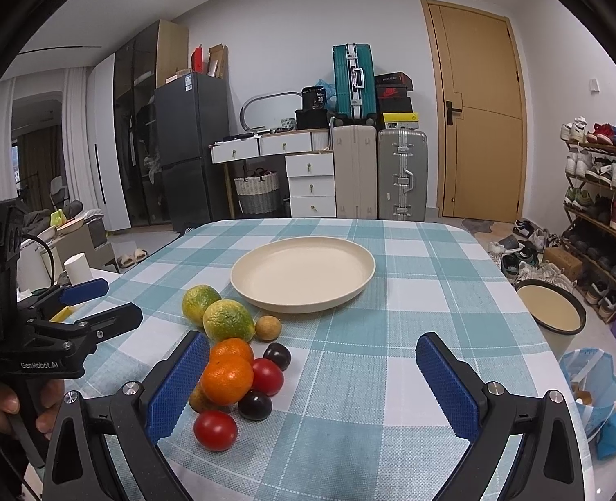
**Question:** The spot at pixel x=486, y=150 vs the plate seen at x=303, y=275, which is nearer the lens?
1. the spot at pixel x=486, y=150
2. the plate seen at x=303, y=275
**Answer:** 2.

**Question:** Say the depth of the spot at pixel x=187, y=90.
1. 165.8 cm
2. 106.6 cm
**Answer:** 1.

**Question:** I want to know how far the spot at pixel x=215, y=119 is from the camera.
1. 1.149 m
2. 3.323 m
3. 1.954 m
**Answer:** 3.

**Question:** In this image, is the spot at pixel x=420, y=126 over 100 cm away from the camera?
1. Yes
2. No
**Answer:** 1.

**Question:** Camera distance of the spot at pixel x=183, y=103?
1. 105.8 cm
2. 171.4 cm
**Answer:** 2.

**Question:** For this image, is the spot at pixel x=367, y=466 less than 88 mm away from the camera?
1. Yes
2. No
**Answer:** 2.

